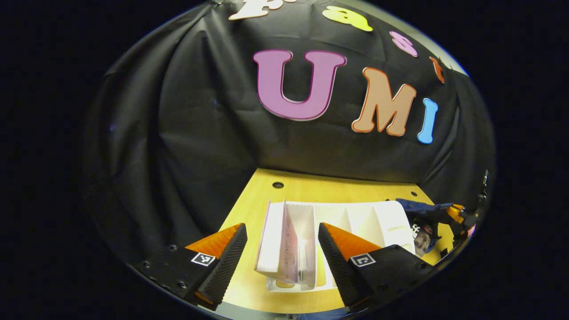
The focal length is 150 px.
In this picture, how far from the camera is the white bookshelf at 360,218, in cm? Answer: 31.5
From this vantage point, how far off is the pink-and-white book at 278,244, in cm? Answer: 16.1
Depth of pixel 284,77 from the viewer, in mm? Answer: 395
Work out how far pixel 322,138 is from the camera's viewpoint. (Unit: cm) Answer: 54.5
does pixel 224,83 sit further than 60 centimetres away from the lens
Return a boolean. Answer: false
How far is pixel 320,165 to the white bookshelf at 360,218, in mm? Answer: 371
